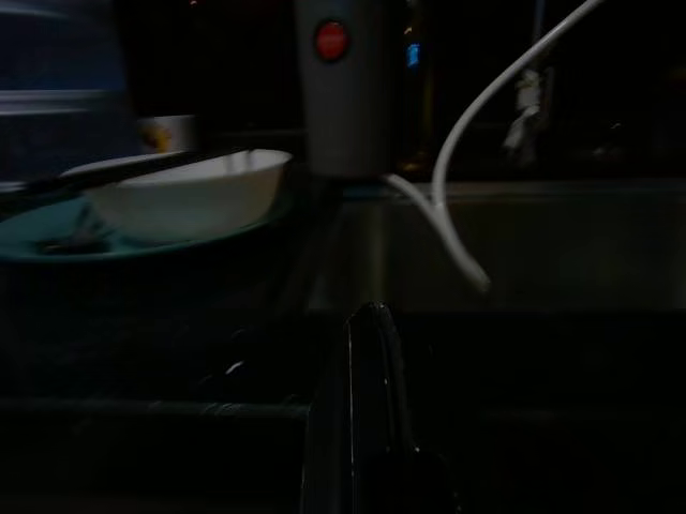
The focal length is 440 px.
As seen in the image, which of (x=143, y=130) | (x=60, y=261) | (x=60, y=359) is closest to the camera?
(x=60, y=359)

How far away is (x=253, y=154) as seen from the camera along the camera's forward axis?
0.379m

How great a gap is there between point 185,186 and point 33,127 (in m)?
0.367

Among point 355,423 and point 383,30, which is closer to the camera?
point 355,423

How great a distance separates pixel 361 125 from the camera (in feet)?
1.698

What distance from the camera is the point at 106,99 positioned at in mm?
536

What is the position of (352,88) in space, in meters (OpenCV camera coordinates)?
(0.014, -0.184, 0.501)

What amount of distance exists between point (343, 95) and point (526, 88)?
0.795 feet

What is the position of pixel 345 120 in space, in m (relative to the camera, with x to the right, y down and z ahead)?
(0.007, -0.150, 0.514)

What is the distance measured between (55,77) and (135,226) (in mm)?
373

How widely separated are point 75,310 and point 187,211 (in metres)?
0.080

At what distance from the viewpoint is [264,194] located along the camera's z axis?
0.931 feet

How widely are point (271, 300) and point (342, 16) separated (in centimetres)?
36.9

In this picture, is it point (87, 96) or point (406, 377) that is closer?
point (406, 377)

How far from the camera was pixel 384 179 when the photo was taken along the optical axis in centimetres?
55.6

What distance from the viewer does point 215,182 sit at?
0.838 ft

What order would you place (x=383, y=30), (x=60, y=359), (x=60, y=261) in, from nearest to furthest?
(x=60, y=359) < (x=60, y=261) < (x=383, y=30)

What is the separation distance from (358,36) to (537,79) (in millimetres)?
237

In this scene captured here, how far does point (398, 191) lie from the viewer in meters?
0.556

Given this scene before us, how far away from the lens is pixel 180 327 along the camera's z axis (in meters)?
0.194

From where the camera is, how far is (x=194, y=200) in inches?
10.10

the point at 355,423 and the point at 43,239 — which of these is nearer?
the point at 355,423

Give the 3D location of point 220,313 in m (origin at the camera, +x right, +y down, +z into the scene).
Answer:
(-0.057, 0.032, 0.206)
